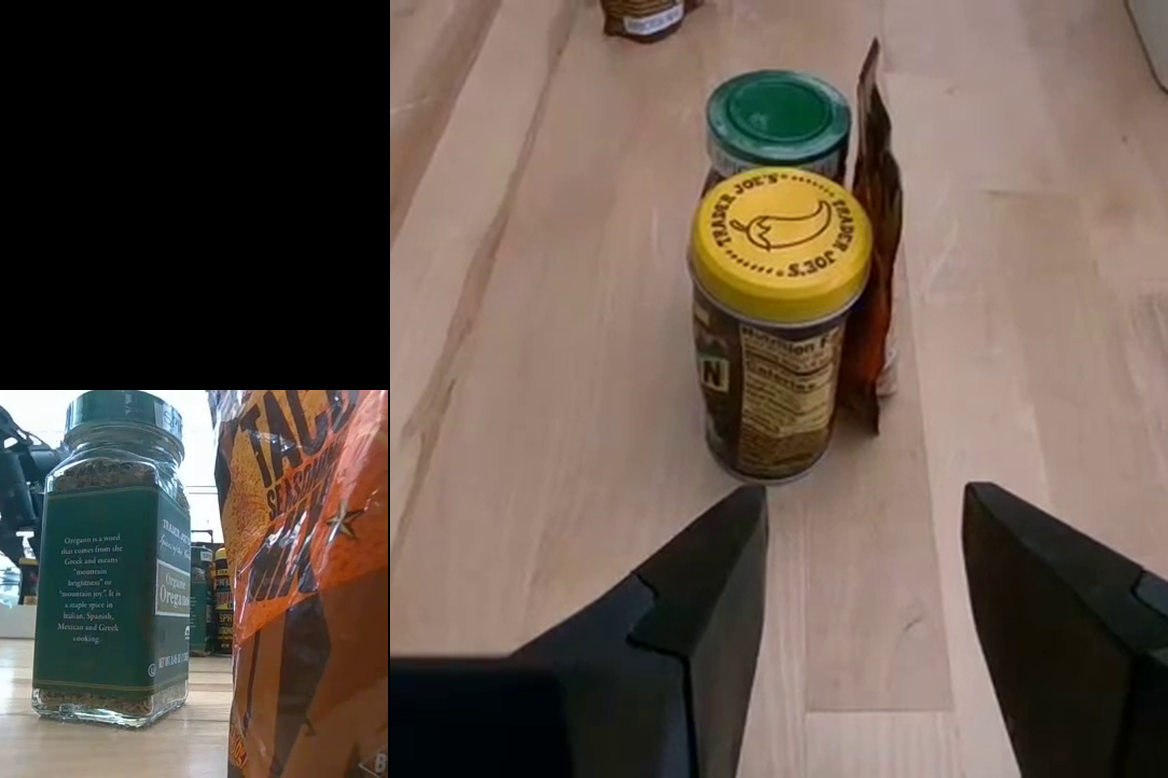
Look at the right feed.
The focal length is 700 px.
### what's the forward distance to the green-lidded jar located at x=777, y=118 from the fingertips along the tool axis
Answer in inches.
Looks like 5.2 in.

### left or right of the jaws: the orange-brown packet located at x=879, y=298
Right, judging by the image.

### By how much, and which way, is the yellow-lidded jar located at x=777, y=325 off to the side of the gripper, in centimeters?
My estimate is 1.6 cm to the left.

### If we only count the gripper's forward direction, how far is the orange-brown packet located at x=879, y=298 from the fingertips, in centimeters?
10.5 cm more.

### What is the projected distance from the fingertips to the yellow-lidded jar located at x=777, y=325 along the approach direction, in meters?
0.081 m from the fingertips.

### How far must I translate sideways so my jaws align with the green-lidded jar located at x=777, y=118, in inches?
0.7 in to the left, approximately.

